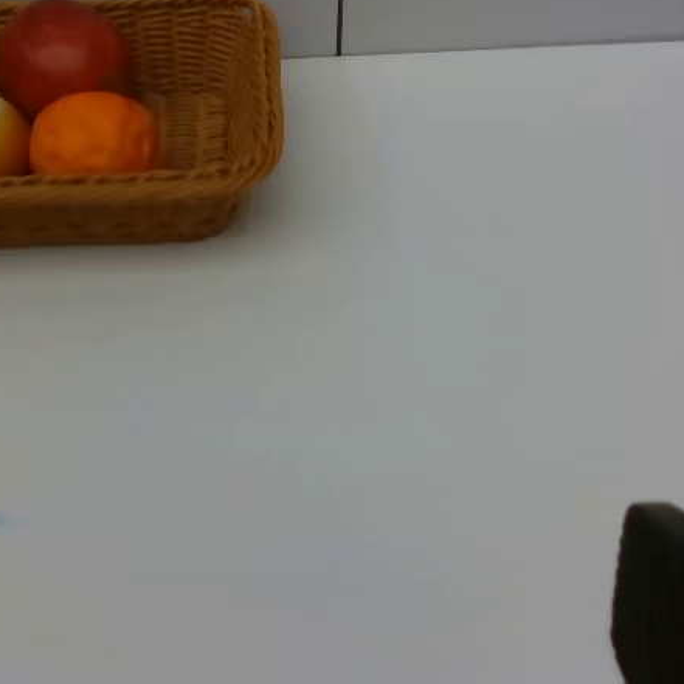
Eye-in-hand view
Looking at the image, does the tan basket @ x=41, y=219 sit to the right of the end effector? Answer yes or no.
no
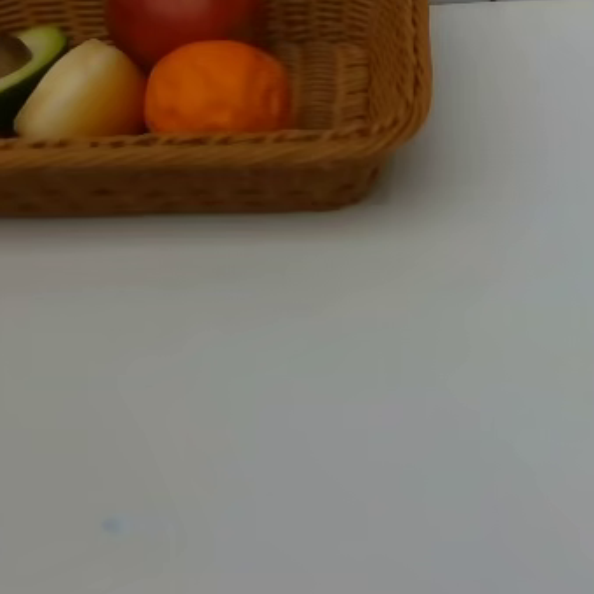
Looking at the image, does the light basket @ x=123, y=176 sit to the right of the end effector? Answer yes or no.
no
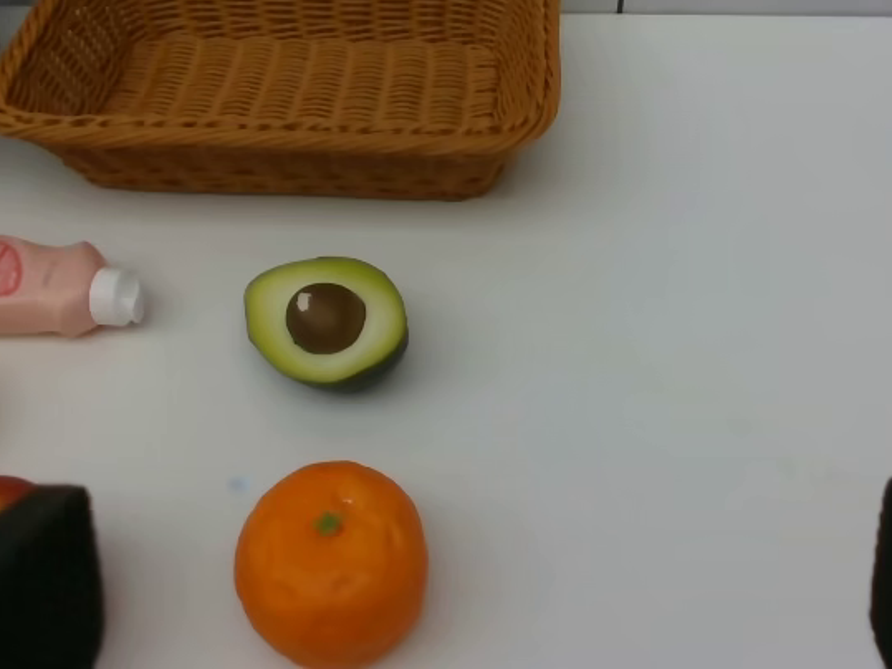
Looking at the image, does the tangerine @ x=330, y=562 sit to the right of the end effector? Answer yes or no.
no
